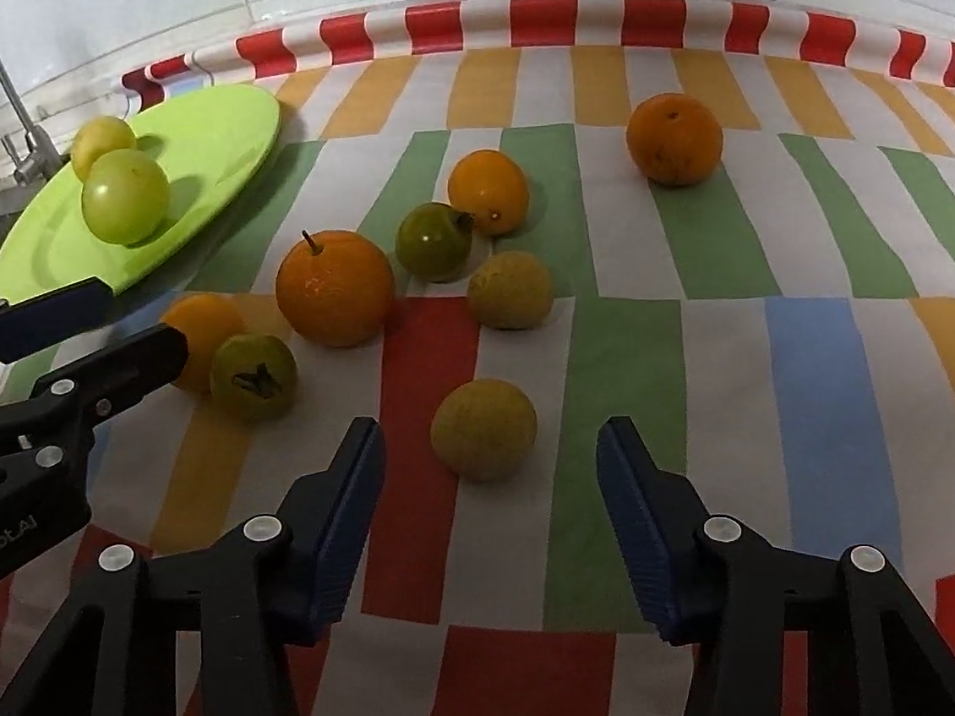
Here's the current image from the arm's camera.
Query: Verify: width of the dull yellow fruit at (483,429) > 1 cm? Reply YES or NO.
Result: YES
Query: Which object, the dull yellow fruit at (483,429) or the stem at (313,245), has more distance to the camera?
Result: the stem
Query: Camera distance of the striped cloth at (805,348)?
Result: 15.5 cm
